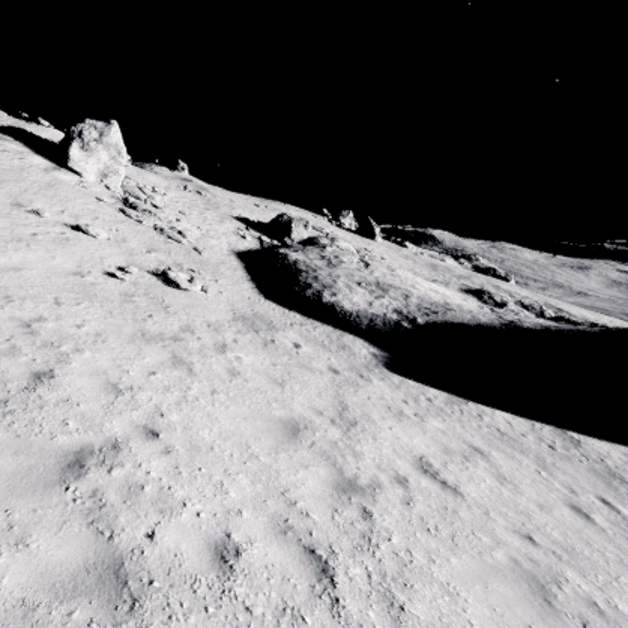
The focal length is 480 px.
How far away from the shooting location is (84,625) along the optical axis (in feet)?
10.3

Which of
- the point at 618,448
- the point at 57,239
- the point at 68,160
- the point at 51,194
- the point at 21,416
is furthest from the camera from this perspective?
the point at 68,160

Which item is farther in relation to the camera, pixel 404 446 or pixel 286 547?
pixel 404 446

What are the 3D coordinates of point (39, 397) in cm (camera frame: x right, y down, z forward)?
(-376, 114, 611)

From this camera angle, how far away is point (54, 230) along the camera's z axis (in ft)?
51.0

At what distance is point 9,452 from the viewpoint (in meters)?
4.75

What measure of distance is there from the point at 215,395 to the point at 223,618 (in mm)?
4982

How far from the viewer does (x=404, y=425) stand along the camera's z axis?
11.1 meters

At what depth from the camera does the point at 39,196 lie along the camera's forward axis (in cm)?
1836

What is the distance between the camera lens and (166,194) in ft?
96.7

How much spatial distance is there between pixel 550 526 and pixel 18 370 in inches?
353

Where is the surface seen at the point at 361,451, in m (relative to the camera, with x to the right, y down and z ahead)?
(0.82, 2.49, 8.54)

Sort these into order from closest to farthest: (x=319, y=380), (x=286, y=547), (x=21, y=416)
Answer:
(x=286, y=547) < (x=21, y=416) < (x=319, y=380)

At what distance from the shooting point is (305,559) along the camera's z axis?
4.91 meters

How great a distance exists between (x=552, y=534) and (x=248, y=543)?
5.68 metres

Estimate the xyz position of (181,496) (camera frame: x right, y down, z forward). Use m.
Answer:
(-1.52, 2.09, 5.16)

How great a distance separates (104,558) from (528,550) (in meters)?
6.04

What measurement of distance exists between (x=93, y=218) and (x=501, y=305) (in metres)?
27.6

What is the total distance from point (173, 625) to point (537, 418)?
16810 mm

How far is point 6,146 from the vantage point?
22.3m

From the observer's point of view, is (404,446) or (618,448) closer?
(404,446)

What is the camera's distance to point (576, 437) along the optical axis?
16615mm

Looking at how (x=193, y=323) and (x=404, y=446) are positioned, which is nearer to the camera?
(x=404, y=446)
